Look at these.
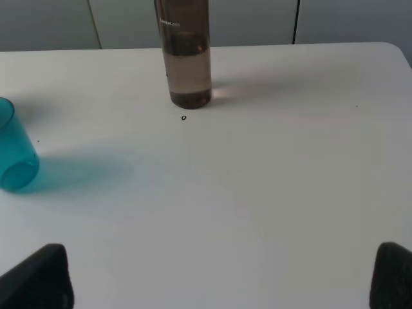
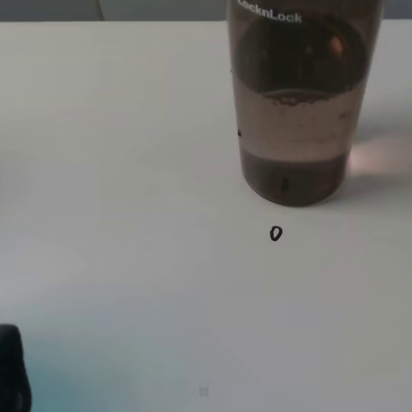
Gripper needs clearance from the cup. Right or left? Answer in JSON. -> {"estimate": "left"}
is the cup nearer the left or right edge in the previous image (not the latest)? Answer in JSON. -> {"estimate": "left"}
